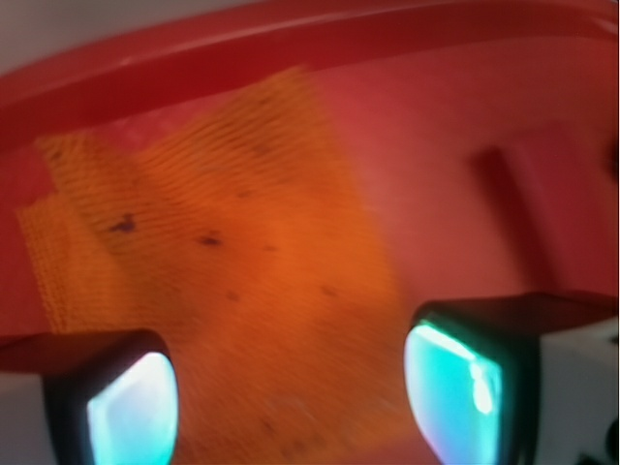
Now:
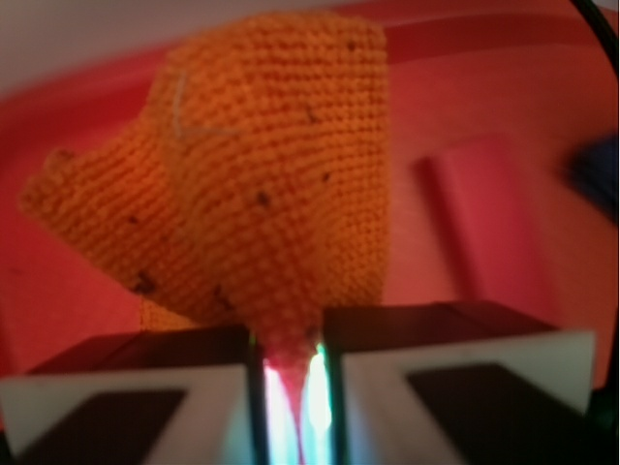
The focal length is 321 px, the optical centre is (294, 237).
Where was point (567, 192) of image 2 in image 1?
out of view
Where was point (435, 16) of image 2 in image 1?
out of view
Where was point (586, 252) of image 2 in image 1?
out of view
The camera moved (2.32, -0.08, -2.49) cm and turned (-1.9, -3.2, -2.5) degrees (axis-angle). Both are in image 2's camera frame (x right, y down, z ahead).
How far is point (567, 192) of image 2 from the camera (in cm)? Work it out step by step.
Match in image 1: out of view, so can't triangulate
Estimated depth ≈ 12.8 cm
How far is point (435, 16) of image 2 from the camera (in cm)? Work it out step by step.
Match in image 1: out of view, so can't triangulate
Estimated depth ≈ 11.7 cm
